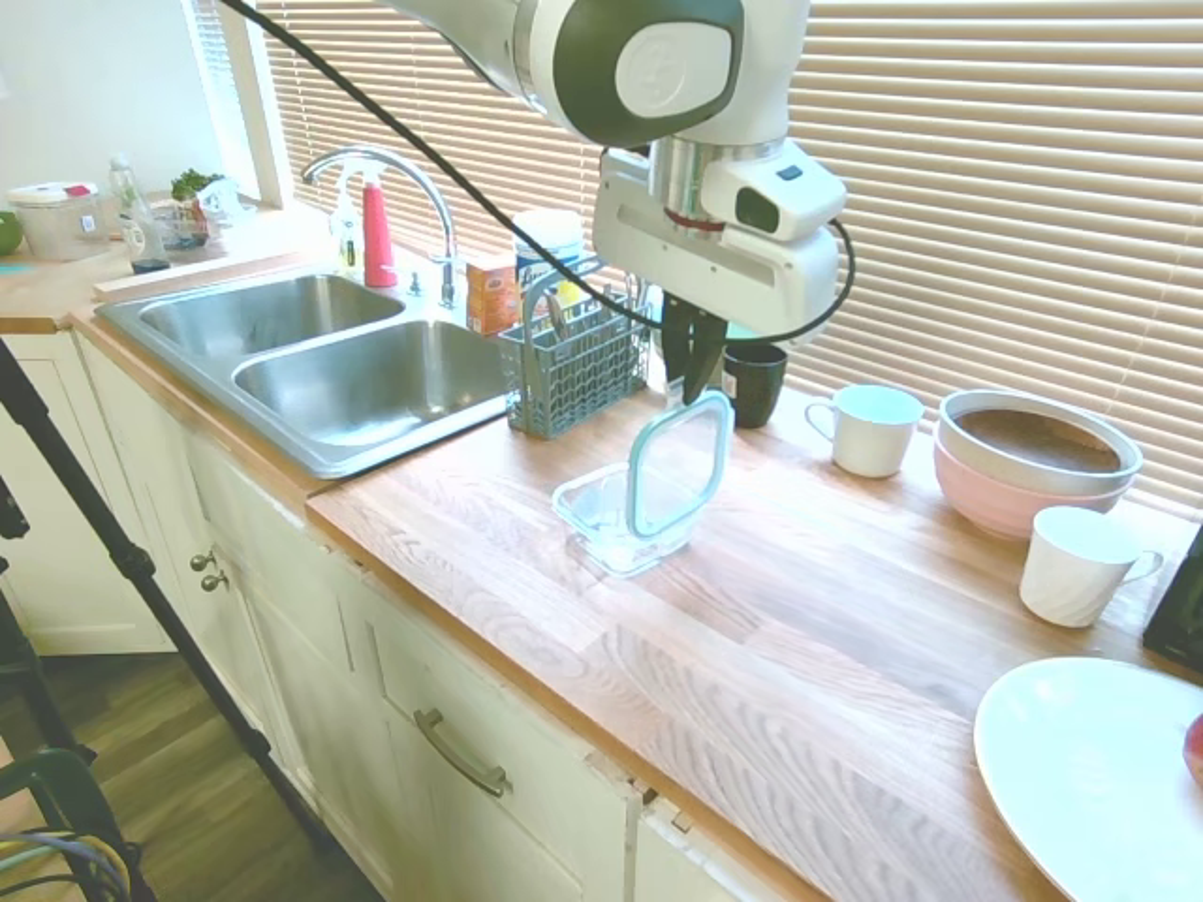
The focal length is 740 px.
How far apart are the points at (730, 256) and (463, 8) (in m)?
0.221
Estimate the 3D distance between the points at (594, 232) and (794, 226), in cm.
19.0
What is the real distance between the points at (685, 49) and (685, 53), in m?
0.002
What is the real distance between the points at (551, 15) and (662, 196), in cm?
14.6
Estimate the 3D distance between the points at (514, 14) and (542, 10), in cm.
3.0
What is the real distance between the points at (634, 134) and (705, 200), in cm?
8.5
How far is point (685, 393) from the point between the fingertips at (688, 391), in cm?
1.3
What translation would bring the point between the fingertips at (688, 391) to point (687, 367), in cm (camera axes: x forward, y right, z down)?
-2.9, -0.5, -1.7
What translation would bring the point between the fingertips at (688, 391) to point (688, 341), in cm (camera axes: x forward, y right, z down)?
-3.7, -0.4, -3.7
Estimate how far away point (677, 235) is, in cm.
52.5
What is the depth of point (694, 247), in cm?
51.6
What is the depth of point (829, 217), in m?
0.455
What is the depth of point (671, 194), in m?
0.475
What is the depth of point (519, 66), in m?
0.398
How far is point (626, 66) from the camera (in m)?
0.364
